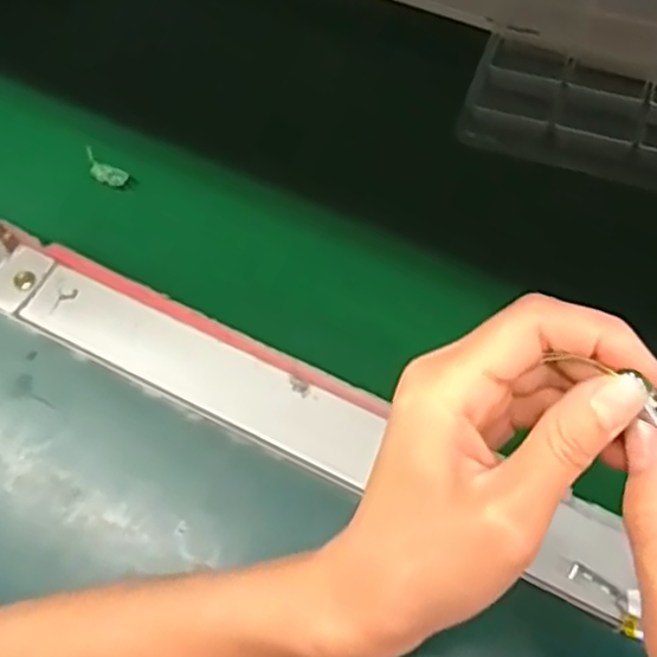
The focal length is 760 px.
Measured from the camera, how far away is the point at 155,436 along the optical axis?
1.476 ft

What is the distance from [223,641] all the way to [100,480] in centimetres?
19.6

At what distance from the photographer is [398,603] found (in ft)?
0.759

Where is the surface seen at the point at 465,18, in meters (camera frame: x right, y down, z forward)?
(0.106, -0.240, 0.552)

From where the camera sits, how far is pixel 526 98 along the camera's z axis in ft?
1.605

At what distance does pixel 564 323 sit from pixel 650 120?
1.035ft

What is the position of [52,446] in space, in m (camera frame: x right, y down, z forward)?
(-0.147, 0.061, 0.460)

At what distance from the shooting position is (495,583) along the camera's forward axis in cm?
22.3

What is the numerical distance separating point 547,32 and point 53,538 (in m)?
0.442

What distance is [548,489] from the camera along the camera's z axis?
223mm

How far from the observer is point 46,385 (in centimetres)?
47.4

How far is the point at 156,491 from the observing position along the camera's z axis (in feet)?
1.455

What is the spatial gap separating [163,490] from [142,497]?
0.036ft

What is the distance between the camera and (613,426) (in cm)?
22.6

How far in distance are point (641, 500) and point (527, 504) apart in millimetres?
34

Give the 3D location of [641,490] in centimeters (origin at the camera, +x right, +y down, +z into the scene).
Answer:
(9.2, 4.7, 22.0)

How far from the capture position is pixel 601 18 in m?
0.499
